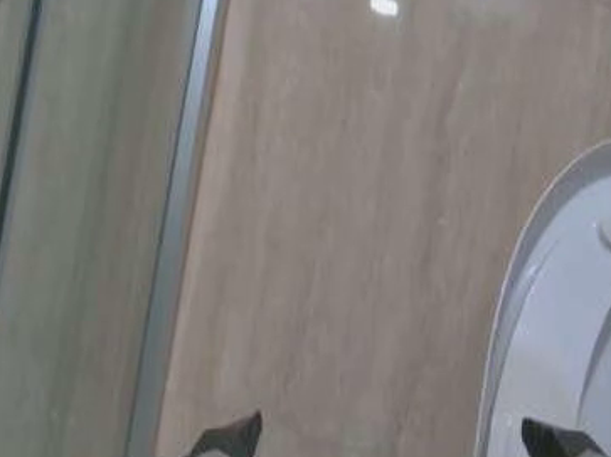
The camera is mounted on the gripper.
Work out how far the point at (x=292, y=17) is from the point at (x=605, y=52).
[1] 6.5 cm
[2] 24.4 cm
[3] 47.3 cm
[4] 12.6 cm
3

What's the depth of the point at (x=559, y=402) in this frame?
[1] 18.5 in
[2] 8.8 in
1

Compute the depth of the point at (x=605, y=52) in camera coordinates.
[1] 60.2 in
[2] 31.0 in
2

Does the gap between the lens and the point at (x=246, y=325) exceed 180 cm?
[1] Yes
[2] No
2

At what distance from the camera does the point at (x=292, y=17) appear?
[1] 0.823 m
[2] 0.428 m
1

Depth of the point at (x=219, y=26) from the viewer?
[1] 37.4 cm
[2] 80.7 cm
2

